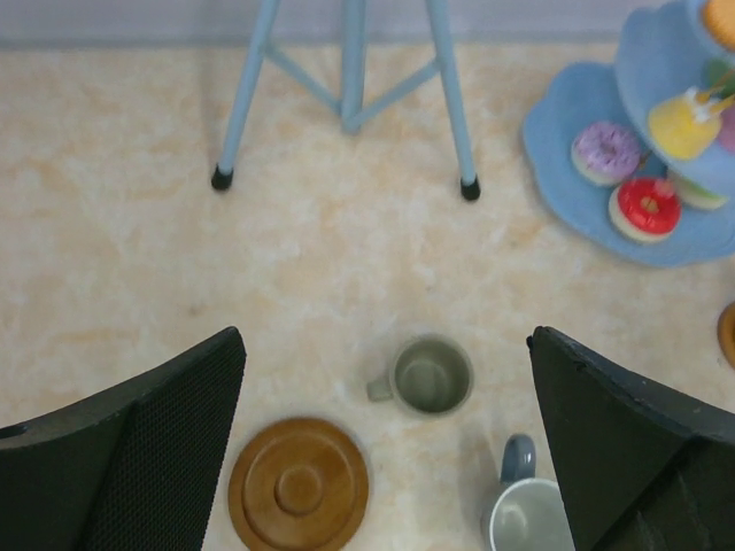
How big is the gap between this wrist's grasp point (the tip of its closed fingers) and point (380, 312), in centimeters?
30.9

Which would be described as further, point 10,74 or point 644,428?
point 10,74

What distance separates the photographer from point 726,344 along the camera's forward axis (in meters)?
0.457

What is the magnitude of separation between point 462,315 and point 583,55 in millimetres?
374

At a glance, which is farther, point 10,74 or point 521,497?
point 10,74

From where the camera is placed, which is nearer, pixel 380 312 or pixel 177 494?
pixel 177 494

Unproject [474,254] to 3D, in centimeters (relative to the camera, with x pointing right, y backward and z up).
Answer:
(10.6, -48.3, 2.1)

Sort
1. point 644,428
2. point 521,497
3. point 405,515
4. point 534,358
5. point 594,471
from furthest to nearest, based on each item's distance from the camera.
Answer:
1. point 405,515
2. point 521,497
3. point 534,358
4. point 594,471
5. point 644,428

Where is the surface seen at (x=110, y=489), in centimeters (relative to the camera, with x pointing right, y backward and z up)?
(-4.0, -7.9, -3.4)

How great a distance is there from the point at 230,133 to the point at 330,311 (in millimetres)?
181

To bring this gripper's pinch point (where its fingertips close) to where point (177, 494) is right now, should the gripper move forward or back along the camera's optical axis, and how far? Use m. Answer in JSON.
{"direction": "back", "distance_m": 0.046}

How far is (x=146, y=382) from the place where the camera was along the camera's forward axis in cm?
10.1

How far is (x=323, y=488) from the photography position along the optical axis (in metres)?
0.395

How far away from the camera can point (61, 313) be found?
17.42 inches

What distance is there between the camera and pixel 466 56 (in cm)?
57.8

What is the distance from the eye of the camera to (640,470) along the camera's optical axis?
0.084 m

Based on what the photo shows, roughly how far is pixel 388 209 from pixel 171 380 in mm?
408

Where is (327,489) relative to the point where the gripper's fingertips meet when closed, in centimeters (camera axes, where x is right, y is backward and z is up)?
(-3.7, -24.5, -15.1)

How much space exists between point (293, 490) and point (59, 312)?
10.13 inches

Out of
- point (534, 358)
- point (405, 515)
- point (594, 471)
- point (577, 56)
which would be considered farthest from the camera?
point (577, 56)

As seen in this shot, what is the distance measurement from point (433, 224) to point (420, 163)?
0.235 ft

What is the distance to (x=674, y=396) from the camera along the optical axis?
0.295ft

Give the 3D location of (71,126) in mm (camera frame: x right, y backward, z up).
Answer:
(-301, -514, 152)

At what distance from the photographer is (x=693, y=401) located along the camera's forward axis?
3.50 inches

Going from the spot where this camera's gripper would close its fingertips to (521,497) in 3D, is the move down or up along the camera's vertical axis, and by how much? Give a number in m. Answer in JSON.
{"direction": "down", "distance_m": 0.144}

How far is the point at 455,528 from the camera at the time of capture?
0.394m

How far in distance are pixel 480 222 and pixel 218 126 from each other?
0.288 meters
